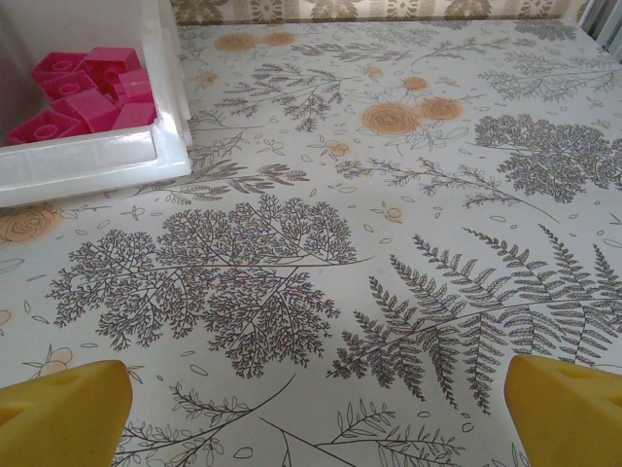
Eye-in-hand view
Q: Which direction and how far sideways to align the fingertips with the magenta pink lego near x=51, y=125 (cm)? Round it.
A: left 16
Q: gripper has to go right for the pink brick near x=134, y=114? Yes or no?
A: no
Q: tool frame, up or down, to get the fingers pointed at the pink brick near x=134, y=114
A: up
